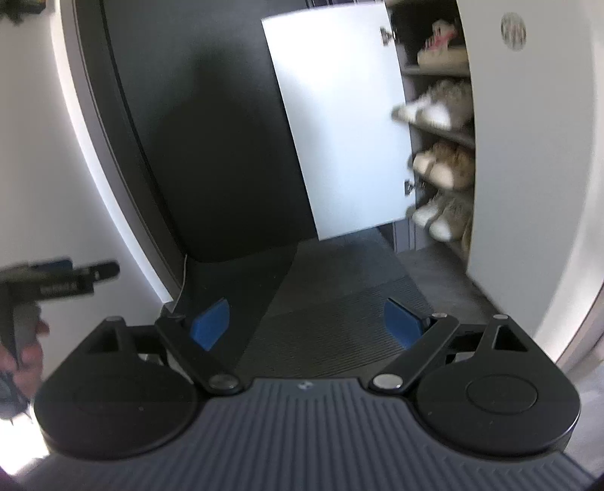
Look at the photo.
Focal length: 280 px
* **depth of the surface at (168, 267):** 1.094 metres
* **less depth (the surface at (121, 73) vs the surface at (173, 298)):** the surface at (121, 73)
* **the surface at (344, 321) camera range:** 0.930 metres
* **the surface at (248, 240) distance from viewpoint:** 1.197 metres
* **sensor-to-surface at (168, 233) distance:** 1.128 metres
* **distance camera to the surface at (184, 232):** 1.144 metres
